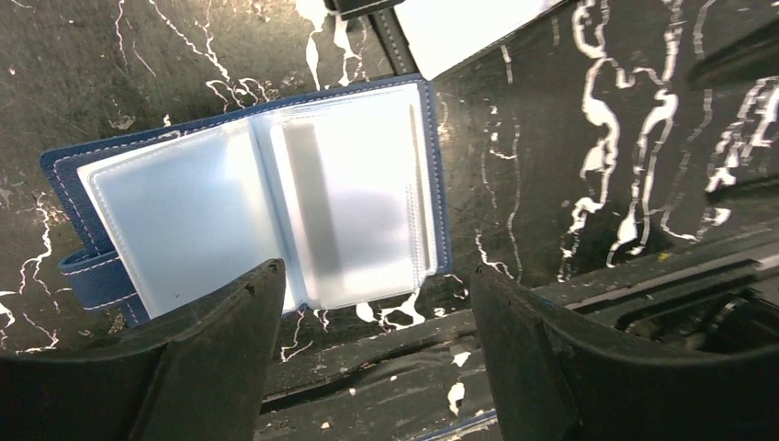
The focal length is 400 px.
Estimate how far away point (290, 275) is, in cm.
19.0
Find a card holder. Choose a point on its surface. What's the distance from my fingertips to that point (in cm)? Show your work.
Where the fingertips would meet: at (376, 271), depth ≈ 14.9 cm
Card holder: at (299, 179), depth ≈ 17.0 cm
Ahead = object depth - fingertip depth = 17.0 - 14.9 = 2.1 cm
Right of the fingertips ≈ -3.3 cm
Down from the fingertips ≈ -3.7 cm
Straight-line distance = sqrt(ahead^2 + right^2 + down^2) = sqrt(2.1^2 + (-3.3)^2 + (-3.7)^2) = 5.4 cm
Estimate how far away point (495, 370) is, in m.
0.12
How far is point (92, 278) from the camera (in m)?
0.15
